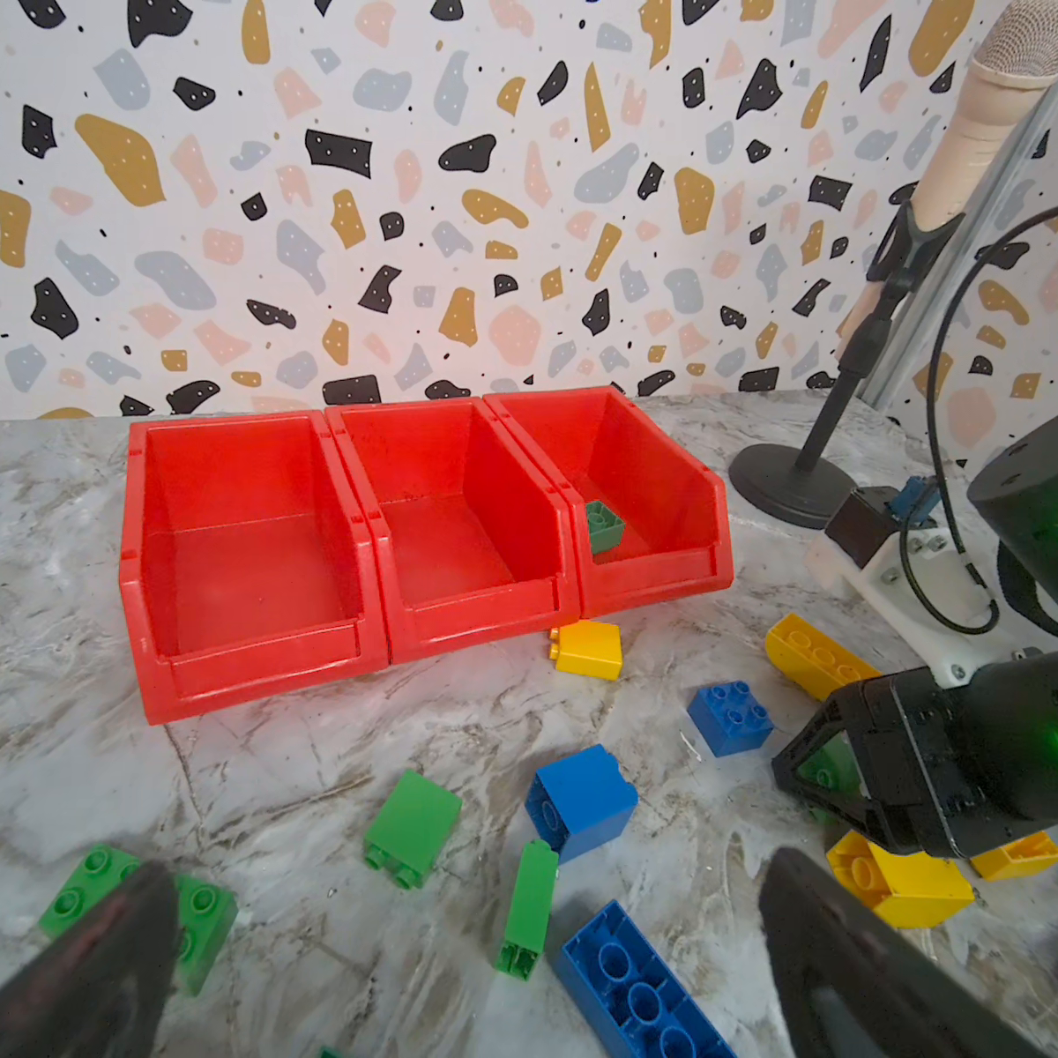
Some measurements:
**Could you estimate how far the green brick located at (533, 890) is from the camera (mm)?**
About 244 millimetres.

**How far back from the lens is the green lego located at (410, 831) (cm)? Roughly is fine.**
About 27 centimetres.

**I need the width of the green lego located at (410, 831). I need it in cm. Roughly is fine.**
About 3 centimetres.

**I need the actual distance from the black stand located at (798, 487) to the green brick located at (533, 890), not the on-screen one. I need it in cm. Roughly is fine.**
About 44 centimetres.

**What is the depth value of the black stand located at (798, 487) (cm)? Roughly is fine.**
About 53 centimetres.

